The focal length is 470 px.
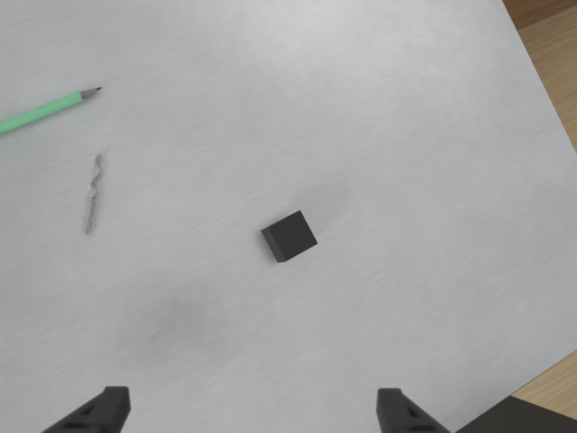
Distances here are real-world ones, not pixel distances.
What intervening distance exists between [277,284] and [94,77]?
0.218 m

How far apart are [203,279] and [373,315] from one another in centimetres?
14.5

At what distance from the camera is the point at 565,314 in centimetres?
43.9

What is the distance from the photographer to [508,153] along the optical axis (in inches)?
17.54

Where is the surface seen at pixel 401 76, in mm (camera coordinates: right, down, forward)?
(103, -128, 429)

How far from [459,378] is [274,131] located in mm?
265

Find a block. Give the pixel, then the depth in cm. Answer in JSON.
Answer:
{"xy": [289, 236], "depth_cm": 35.7}

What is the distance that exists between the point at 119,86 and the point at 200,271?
0.159 m

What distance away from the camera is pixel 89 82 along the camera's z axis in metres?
0.366

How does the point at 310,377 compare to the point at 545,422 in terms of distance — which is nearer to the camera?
the point at 310,377

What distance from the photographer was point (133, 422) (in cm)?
34.5

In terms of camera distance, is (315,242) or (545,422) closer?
(315,242)

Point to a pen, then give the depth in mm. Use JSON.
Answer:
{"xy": [45, 109], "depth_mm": 350}

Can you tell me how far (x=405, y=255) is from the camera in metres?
0.409

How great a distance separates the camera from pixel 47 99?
35.8cm

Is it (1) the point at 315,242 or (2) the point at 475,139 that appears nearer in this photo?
(1) the point at 315,242

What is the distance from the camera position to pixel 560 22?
1.626m

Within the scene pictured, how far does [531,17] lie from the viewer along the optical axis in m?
1.466

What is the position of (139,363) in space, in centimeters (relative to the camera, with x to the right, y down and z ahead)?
(-11.1, 10.9, 35.1)
